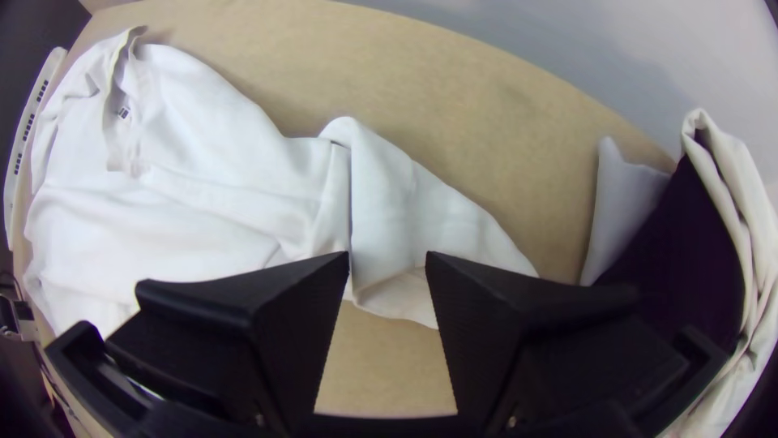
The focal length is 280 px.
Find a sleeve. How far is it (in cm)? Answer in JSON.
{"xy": [390, 203], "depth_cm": 12.7}
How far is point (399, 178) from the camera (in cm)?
13.4
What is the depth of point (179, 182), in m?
0.139
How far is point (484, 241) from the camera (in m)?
0.145
